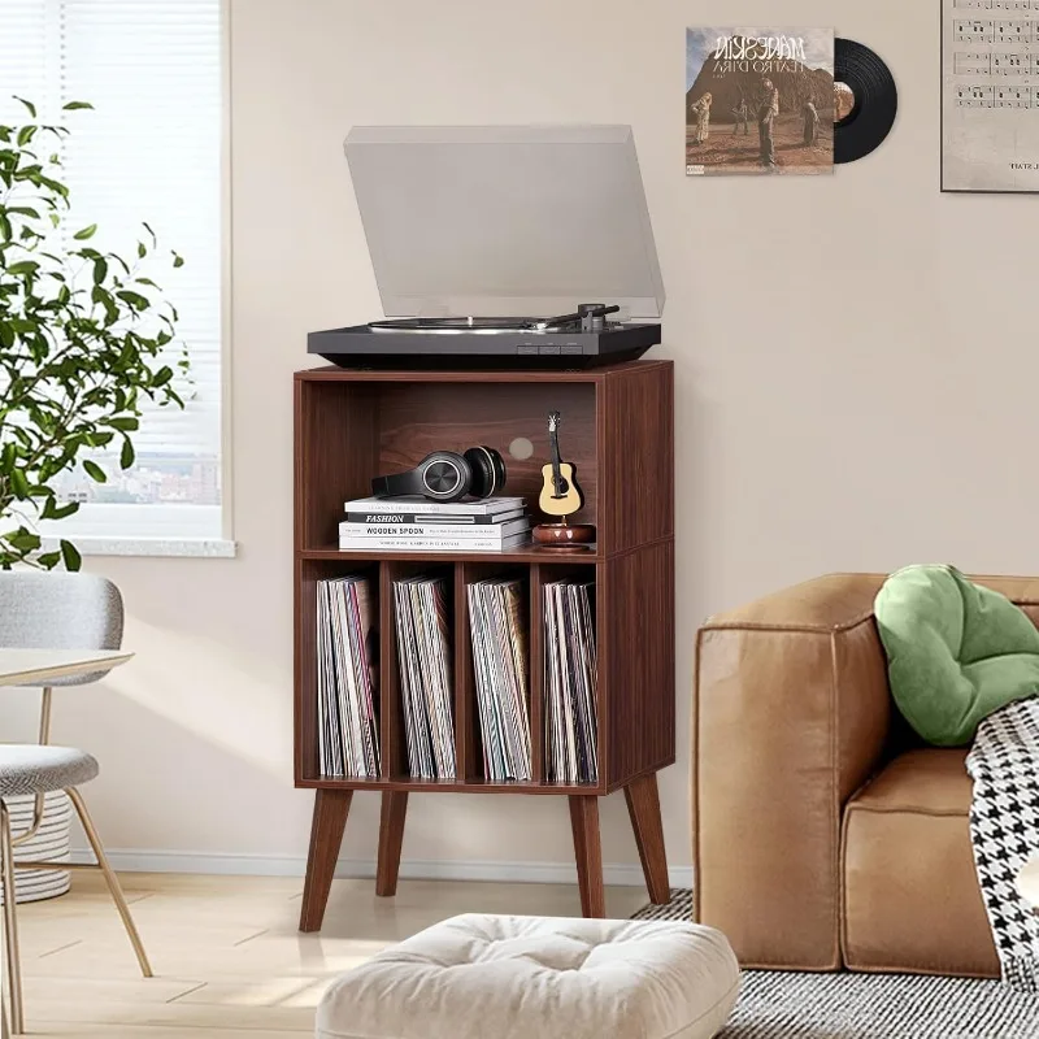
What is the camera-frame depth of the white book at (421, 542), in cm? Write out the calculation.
Opposite edges: (338, 546), (527, 542)
Physical size across the view ≈ 37.6 cm
Size in pixels = sqrt((527 - 338)^2 + (546 - 542)^2) = 189 px
Focal length ≈ 3140 px
Depth = focal length * physical size / size in pixels = 3140 * 37.6 / 189 = 624.7 cm
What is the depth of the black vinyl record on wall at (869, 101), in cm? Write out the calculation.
Opposite edges: (846, 39), (846, 163)
Physical size across the view ≈ 26.5 cm
Size in pixels = 163 - 39 = 124 px
Depth = focal length * physical size / size in pixels = 3140 * 26.5 / 124 = 671.0 cm
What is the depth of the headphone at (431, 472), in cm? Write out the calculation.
Opposite edges: (372, 483), (505, 470)
Physical size across the view ≈ 27.4 cm
Size in pixels = sqrt((505 - 372)^2 + (483 - 470)^2) = 134 px
Depth = focal length * physical size / size in pixels = 3140 * 27.4 / 134 = 642.1 cm
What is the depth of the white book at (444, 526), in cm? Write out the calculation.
Opposite edges: (338, 531), (528, 526)
Physical size across the view ≈ 37.8 cm
Size in pixels = sqrt((528 - 338)^2 + (531 - 526)^2) = 190 px
Depth = focal length * physical size / size in pixels = 3140 * 37.8 / 190 = 624.7 cm
